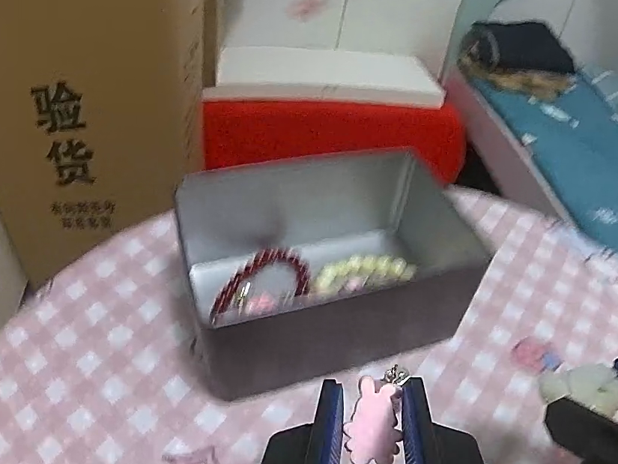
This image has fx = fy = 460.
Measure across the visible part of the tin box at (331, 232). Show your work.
True size ≈ 11.8 cm
Edges: (319, 155), (352, 368)
Size in the image = sqrt((352 - 319)^2 + (368 - 155)^2) = 216 px
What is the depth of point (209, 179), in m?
0.23
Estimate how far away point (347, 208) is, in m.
0.29
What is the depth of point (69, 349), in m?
0.21
